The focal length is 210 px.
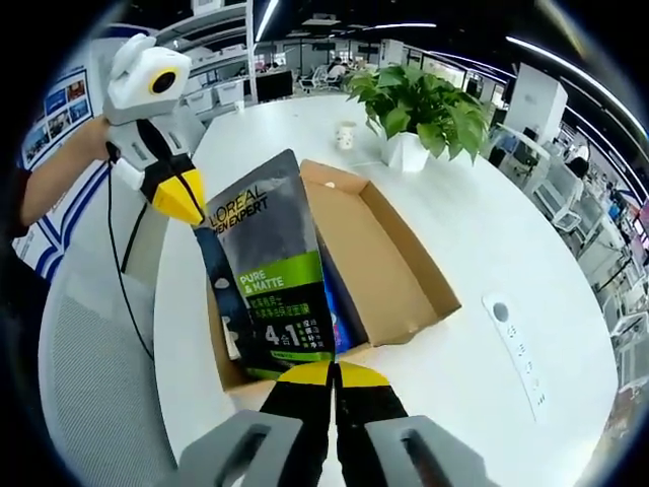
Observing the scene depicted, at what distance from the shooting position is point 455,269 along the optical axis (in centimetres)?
35.2

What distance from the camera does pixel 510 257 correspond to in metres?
0.376

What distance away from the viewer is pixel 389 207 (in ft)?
1.207

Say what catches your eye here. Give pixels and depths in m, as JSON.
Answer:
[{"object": "open shoe box", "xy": [390, 269], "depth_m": 0.302}, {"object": "dark pouch", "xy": [271, 279], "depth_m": 0.136}]

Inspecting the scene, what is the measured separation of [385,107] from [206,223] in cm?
48.7

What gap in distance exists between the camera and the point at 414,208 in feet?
1.462

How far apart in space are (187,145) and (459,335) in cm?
110.2

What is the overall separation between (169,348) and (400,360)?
35.4 centimetres

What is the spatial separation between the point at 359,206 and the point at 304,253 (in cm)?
29.8

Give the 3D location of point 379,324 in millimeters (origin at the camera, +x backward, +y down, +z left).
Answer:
(-215, 66, -49)

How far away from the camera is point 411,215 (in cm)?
43.1

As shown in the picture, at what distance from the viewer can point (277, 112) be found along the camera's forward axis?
0.938 m

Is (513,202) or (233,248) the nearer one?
(233,248)

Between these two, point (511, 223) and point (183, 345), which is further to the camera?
point (511, 223)

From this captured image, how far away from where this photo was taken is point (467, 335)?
0.278m

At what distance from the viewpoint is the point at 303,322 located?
5.28 inches

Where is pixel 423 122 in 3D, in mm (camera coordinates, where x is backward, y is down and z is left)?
(-377, -315, -203)

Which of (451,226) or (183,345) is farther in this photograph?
(451,226)
